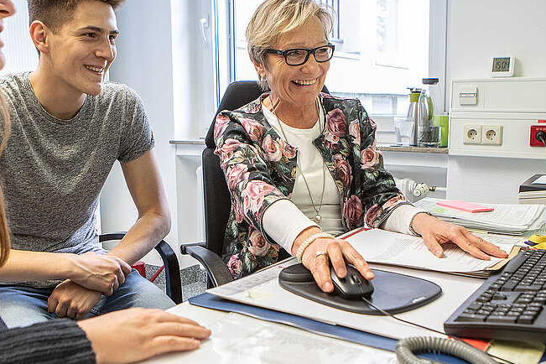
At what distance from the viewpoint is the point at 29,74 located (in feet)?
5.66

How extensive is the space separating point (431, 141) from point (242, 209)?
117cm

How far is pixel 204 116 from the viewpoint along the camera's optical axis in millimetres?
3212

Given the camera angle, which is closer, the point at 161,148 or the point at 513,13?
the point at 513,13

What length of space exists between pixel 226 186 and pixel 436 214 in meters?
0.57

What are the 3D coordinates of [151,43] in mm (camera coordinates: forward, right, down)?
(3122, -653, -744)

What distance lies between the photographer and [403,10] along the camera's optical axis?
8.62 ft

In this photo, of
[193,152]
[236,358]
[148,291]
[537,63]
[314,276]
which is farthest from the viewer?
[193,152]

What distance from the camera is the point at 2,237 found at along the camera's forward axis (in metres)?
0.95

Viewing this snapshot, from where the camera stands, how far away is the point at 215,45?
10.2 ft

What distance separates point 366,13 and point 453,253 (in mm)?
1885

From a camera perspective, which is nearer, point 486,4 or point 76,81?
point 76,81

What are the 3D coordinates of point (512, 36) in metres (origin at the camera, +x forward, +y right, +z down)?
(2.07, 0.84, -0.51)

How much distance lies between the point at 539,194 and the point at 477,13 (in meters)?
0.83

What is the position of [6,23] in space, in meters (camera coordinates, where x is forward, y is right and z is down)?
(2.59, -1.19, -0.70)

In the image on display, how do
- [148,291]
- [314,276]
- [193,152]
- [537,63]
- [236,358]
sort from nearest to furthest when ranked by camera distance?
[236,358] → [314,276] → [148,291] → [537,63] → [193,152]

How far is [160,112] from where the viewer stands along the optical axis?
3159mm

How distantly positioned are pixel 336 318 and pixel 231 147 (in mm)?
753

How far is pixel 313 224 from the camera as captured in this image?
1.19 meters

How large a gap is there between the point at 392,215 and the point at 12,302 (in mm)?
972

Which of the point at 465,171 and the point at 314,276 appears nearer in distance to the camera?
the point at 314,276

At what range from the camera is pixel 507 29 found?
2079 mm

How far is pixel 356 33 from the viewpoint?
2848mm
